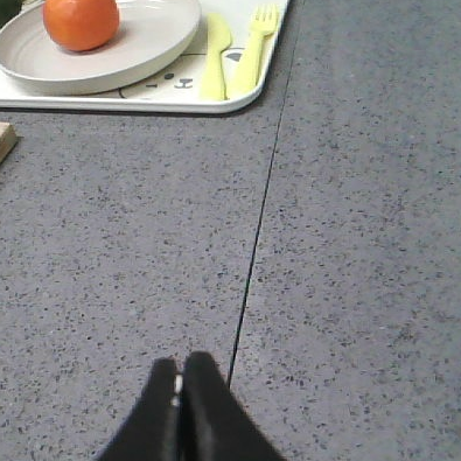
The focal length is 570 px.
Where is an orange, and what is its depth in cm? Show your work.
Pixel: (81, 9)
Opposite edges: (46, 27), (116, 4)
Apparent size = sqrt((116 - 46)^2 + (27 - 4)^2) = 74 px
Physical size: about 6.8 cm
Depth = focal length * physical size / apparent size = 570 * 6.8 / 74 = 52.4 cm
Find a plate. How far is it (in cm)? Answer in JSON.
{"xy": [161, 15], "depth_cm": 59.8}
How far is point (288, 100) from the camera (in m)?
0.461
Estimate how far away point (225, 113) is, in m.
0.461
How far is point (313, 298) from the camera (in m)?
0.319
